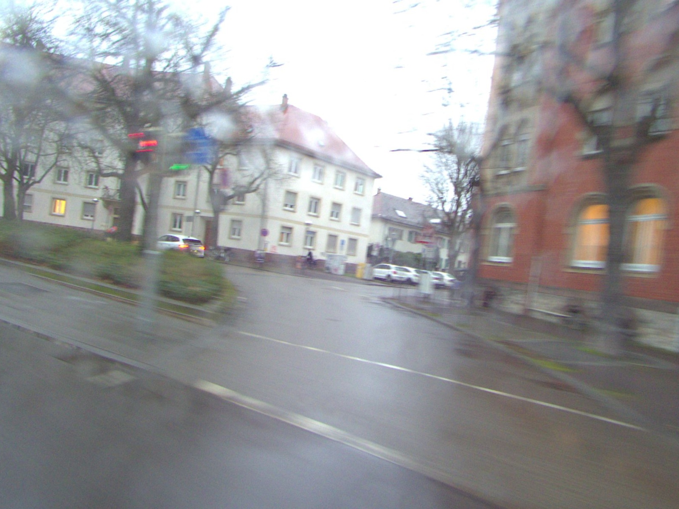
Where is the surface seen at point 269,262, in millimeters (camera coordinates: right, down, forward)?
(-6074, 690, 36445)

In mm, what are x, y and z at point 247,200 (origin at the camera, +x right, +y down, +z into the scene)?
(-8206, -4627, 37463)

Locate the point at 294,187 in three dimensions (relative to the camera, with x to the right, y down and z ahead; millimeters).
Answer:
(-3993, -5761, 37646)

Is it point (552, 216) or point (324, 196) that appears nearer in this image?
point (552, 216)

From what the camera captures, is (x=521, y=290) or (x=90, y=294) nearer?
(x=90, y=294)

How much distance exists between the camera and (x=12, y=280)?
9.91 meters

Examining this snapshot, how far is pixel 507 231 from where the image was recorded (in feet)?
63.2

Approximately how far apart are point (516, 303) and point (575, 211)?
426 cm

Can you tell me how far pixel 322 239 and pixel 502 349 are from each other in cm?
3146

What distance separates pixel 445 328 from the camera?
11732mm

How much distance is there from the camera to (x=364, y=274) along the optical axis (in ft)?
111

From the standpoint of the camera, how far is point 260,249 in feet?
119

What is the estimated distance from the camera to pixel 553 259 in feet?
53.6

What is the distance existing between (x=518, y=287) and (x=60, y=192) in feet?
141

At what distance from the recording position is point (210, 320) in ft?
26.2

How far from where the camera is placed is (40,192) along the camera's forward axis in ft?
136

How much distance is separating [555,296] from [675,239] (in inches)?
189

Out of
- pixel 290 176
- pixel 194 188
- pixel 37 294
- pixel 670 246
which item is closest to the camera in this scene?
pixel 37 294

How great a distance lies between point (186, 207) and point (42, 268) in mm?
30066

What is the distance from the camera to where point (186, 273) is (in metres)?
11.2

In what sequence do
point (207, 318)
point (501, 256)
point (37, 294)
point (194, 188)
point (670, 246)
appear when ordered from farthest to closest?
point (194, 188), point (501, 256), point (670, 246), point (37, 294), point (207, 318)

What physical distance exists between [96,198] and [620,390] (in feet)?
150
